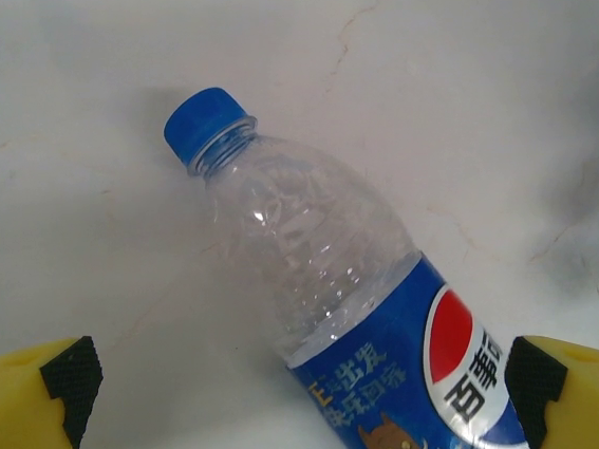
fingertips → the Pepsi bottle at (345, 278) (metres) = 0.041
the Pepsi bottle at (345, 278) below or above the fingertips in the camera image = above
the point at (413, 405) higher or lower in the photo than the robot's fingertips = lower
